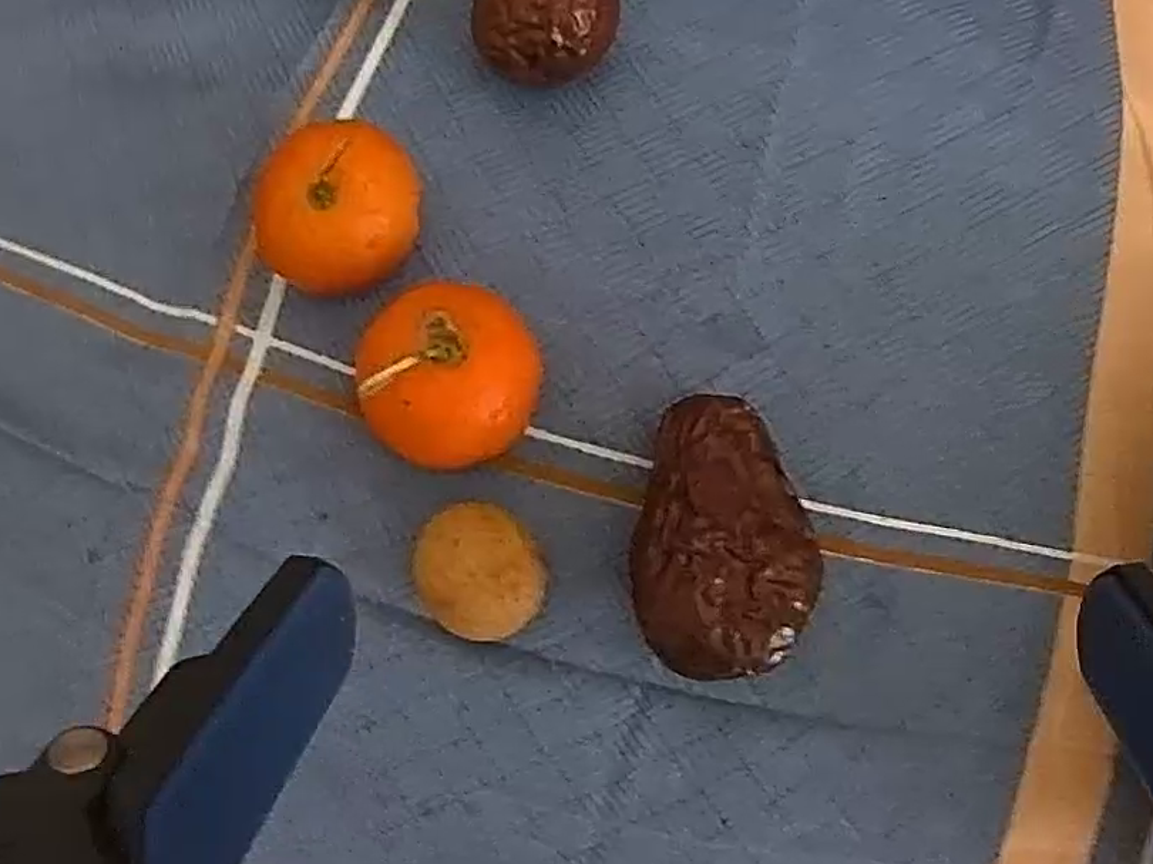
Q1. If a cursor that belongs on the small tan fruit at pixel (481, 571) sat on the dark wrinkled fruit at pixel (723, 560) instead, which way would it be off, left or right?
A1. Right

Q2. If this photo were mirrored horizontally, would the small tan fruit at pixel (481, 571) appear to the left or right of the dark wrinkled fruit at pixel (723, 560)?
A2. Right

